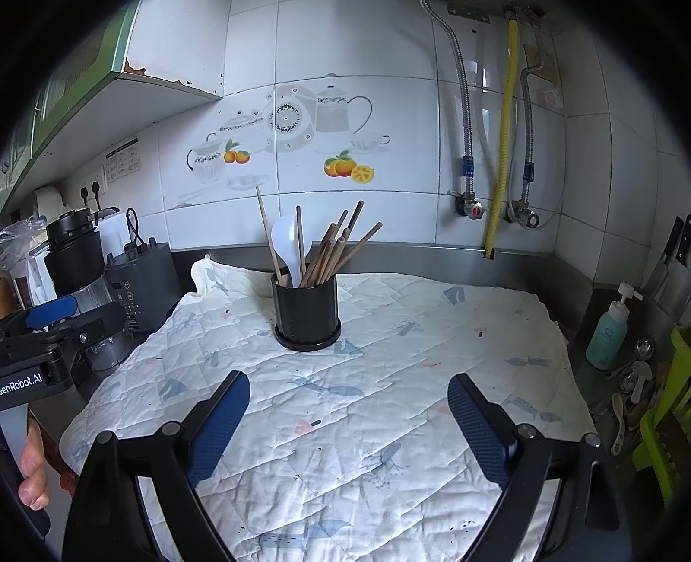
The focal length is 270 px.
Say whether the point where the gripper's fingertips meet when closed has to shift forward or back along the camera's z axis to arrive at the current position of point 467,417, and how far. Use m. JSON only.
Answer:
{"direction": "back", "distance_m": 0.041}

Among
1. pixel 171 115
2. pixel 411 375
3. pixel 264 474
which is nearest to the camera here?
pixel 264 474

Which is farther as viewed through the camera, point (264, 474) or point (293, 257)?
point (293, 257)

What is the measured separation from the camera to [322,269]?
1.213 feet

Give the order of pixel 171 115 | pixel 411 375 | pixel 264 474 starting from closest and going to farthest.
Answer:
pixel 264 474, pixel 411 375, pixel 171 115

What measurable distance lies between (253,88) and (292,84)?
0.289ft

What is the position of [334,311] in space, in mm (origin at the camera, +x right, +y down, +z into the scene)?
(-20, 21, 427)

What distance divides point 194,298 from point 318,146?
0.442m

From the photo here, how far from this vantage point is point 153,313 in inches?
17.80

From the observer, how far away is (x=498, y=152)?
43.3 centimetres

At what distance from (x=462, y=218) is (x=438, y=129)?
0.643 feet

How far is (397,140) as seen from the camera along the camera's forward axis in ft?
1.482

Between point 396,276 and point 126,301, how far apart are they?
1.925 feet

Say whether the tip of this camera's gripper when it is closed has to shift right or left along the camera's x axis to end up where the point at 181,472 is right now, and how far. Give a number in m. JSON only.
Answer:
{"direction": "left", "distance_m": 0.046}

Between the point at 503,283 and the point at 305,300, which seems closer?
the point at 305,300

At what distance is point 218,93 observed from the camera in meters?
0.392

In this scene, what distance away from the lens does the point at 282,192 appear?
51.9 cm

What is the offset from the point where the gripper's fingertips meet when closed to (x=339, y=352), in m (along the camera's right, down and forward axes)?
(-0.014, 0.049, 0.285)

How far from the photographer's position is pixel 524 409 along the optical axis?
276mm

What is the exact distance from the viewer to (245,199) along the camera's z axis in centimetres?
53.0

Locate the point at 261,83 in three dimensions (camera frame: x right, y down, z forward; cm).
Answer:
(-18.1, -45.3, 40.1)

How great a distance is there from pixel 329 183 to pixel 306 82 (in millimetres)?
233

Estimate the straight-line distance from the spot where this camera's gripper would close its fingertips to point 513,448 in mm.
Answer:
86

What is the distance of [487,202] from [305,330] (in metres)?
0.456

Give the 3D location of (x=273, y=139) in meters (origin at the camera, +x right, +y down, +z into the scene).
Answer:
(-0.155, -0.330, 0.465)

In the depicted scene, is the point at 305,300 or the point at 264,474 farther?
the point at 305,300

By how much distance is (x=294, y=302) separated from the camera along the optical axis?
1.242ft
